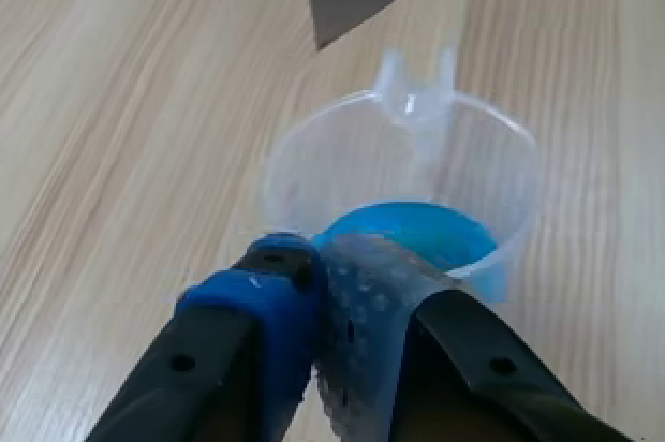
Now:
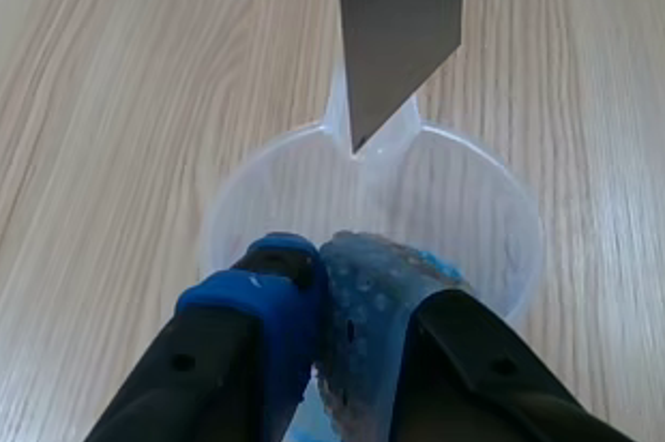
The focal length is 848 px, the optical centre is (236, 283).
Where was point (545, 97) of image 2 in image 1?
[587, 97]
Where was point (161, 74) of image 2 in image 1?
[246, 67]
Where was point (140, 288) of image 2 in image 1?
[214, 240]
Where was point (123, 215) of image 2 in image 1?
[204, 181]
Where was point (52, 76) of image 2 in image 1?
[151, 66]
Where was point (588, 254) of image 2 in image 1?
[611, 229]
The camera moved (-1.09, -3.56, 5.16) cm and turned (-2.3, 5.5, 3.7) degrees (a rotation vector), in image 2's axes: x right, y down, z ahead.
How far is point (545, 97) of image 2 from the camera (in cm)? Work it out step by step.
In image 1: (587, 97)
Lens distortion: small
Without the rotation = (587, 97) rotated by (2.3, -5.5, -3.7) degrees = (485, 49)
Shift in x = 485 - 545 = -60 px
Pixels from centre = 485 - 236 = 249 px
Depth = (focal length · move right - pixels from centre · move ahead) / shift = (848 · (-1.09) - 249 · 5.16) / (-60) = (-924.32 - 1284.84) / (-60) = -2209.16 / (-60) = 36.8 cm
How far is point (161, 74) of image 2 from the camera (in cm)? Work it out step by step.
In image 1: (246, 67)
Lens distortion: small
Without the rotation = (246, 67) rotated by (2.3, -5.5, -3.7) degrees = (149, 32)
Shift in y = 32 - 74 = -42 px
Pixels from centre = 32 - 283 = -251 px
Depth = (focal length · move down - pixels from centre · move ahead) / shift = (848 · (-3.56) - (-251) · 5.16) / (-42) = (-3018.88 - (-1295.16)) / (-42) = -1723.72 / (-42) = 41.0 cm
